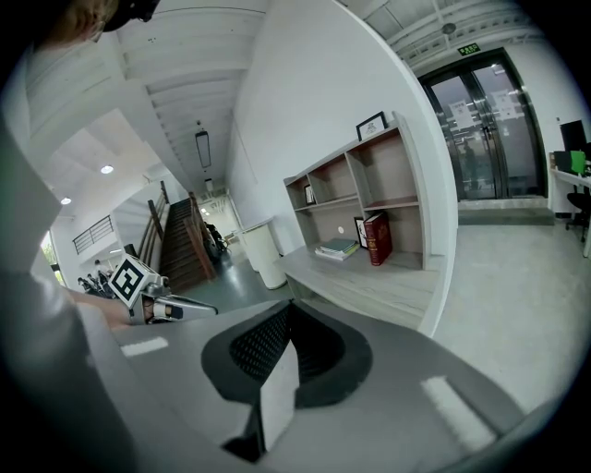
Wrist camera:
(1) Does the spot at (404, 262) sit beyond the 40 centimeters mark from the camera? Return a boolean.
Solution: true
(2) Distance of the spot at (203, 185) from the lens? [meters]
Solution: Close to 3.840 meters.
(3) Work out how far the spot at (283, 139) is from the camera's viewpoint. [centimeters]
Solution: 109.0 centimeters or so.
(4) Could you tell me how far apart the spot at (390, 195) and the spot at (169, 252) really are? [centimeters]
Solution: Estimated: 429.4 centimeters.
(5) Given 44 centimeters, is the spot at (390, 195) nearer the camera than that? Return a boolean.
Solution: false
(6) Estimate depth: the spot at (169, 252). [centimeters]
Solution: It's about 281.1 centimeters away.
